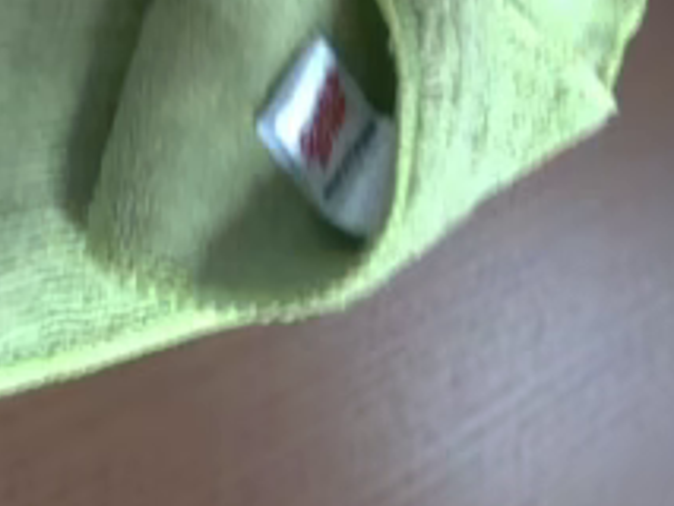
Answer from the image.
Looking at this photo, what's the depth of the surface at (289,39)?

Approximately 0.161m.

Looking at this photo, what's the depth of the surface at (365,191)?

Approximately 0.170m.

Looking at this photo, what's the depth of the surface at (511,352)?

Approximately 0.252m.

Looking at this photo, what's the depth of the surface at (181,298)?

Approximately 0.148m.

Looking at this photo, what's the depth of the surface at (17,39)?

Approximately 0.140m.

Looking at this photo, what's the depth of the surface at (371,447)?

Approximately 0.219m.

